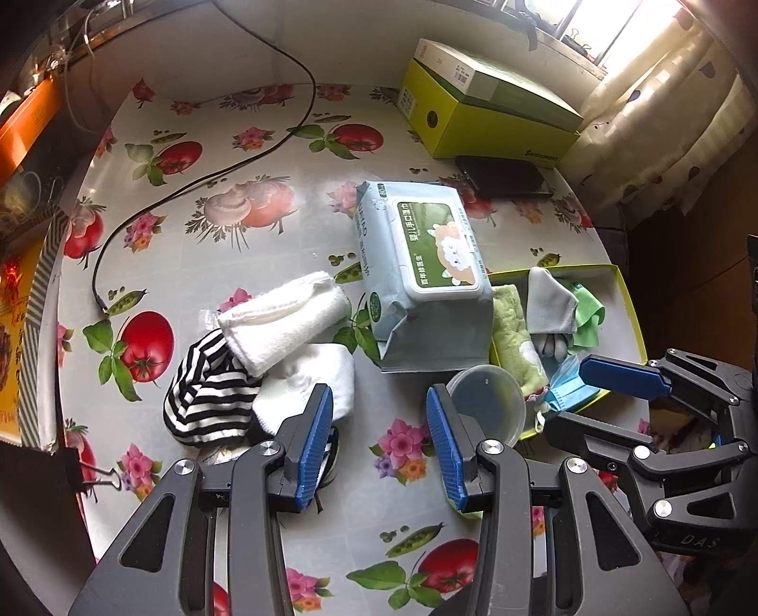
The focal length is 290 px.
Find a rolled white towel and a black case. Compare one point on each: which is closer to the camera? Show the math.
Rolled white towel: pixel (284, 317), depth ~ 20.2 cm
Black case: pixel (507, 175), depth ~ 35.7 cm
Depths: 20.2 < 35.7
Closer to the camera: rolled white towel
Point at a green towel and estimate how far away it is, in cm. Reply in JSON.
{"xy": [512, 331], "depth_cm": 23.3}
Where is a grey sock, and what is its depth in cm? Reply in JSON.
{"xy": [549, 298], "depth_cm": 24.3}
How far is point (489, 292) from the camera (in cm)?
21.7
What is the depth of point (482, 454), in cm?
7.5
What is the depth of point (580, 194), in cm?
46.9
